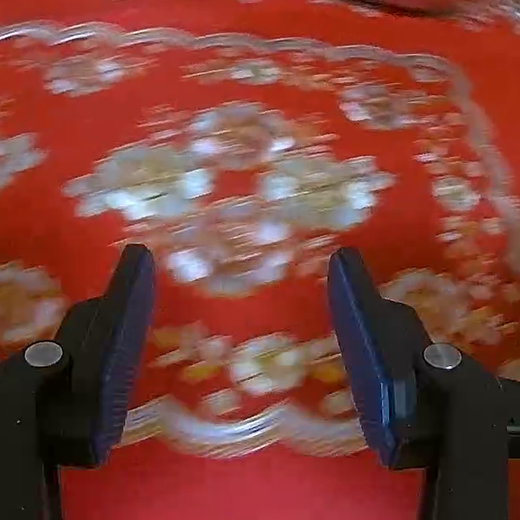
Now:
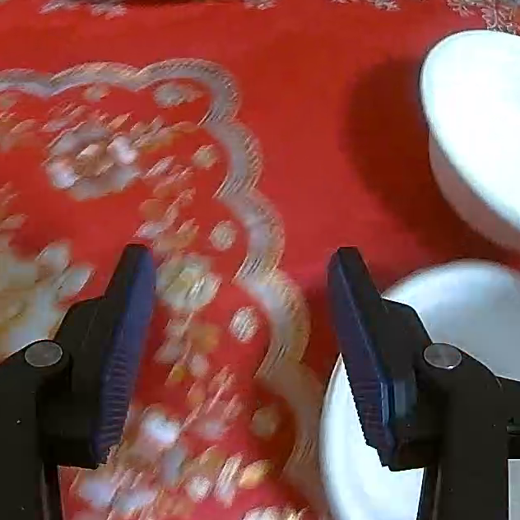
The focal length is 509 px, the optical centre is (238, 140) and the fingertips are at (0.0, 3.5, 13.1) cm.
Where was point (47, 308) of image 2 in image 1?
[363, 198]
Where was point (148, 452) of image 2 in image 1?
[437, 305]
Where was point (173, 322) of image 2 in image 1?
[447, 216]
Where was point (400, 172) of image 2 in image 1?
out of view
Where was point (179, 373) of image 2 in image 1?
[455, 251]
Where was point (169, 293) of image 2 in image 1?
[445, 197]
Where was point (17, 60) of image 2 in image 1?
[303, 31]
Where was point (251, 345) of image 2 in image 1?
[501, 241]
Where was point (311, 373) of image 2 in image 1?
out of view
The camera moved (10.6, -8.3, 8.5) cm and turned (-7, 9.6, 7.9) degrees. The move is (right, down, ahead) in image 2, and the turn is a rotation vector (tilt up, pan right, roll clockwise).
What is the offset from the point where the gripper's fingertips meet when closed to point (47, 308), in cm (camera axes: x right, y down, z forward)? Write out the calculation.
In image 1: (363, 198)
Lens distortion: too large to triangulate
Depth ≈ 20.4 cm
Right of the camera ≈ -8.4 cm
Down from the camera ≈ 7.4 cm
Offset = (right, down, depth) − fingertips = (-8.4, 7.4, 20.4) − (0.0, 3.5, 13.1) = (-8.4, 3.9, 7.3) cm
Between the fingers? no
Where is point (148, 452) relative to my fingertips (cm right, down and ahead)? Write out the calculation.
In image 1: (437, 305)
Lens distortion: too large to triangulate
Depth ≈ 17.4 cm
Right of the camera ≈ -3.6 cm
Down from the camera ≈ 12.5 cm
Offset = (right, down, depth) − fingertips = (-3.6, 12.5, 17.4) − (0.0, 3.5, 13.1) = (-3.6, 9.0, 4.3) cm
Between the fingers? no
